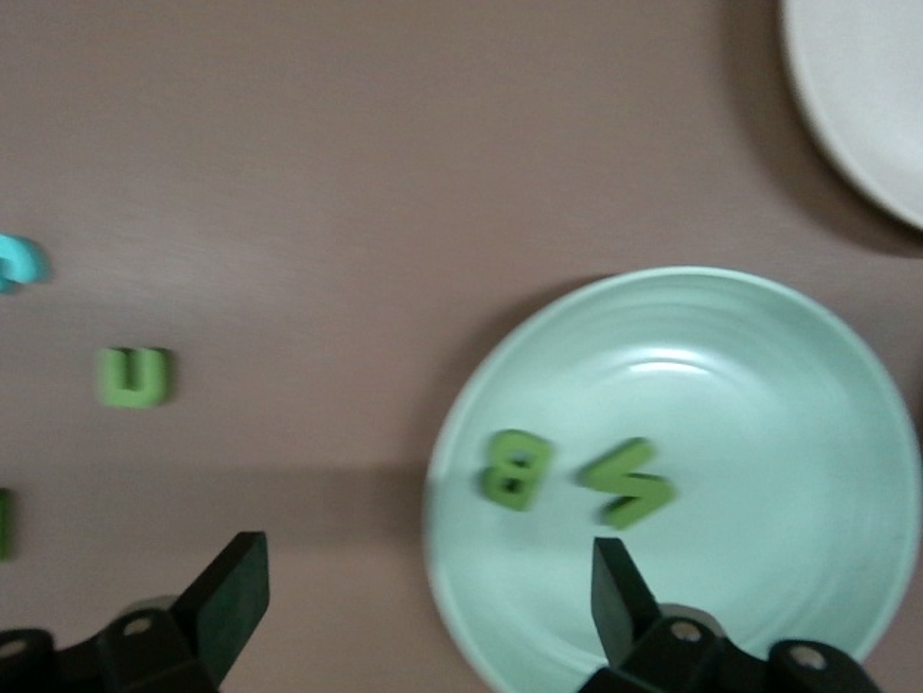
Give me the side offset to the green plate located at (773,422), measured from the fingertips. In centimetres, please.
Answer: Measured sideways from the fingers, the position of the green plate located at (773,422) is 14.1cm to the right.
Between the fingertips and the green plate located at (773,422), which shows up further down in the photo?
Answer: In the photo, the fingertips appear further down.
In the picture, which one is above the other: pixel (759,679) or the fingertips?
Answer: In the picture, the fingertips are above pixel (759,679).
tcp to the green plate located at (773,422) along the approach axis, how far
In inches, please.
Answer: For the fingertips to be even with the green plate located at (773,422), the arm must advance 2.9in.
